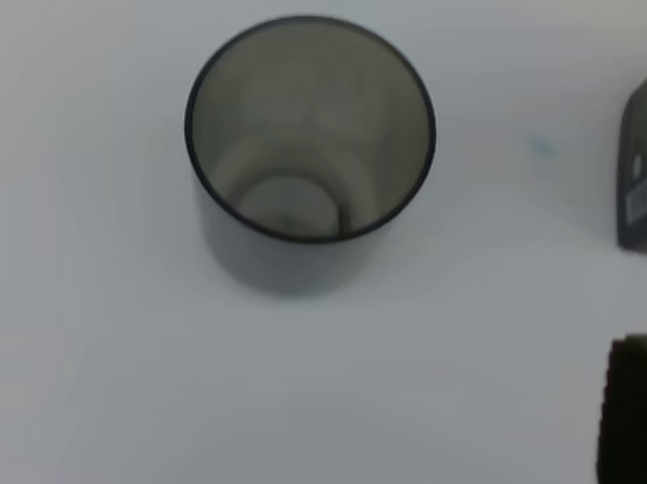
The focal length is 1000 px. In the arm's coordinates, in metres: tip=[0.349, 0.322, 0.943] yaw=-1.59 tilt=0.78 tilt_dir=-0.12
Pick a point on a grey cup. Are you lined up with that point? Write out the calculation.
Grey cup: at (310, 152)
Spot straight below the gripper: (198, 470)
Gap right in the image ≈ 0.038 m
Gap up in the image ≈ 0.105 m
Image right, in the arm's axes = (cos(yaw), sin(yaw)) = (cos(-1.59), sin(-1.59)) = (-0.019, -1.000)
Image up, in the arm's axes = (-sin(yaw), cos(yaw)) = (1.000, -0.019)
Move = gap right * image right + gap up * image up = 0.038 * (-0.019, -1.000) + 0.105 * (1.000, -0.019) = (0.104, -0.040) m
Target = tip + move = (0.349, 0.322) + (0.104, -0.040) = (0.453, 0.282) m
Distance to move = sqrt(0.104^2 + (-0.040)^2) = 0.111 m
Lined up (within 0.02 m)? 0.111 >= 0.02, so no
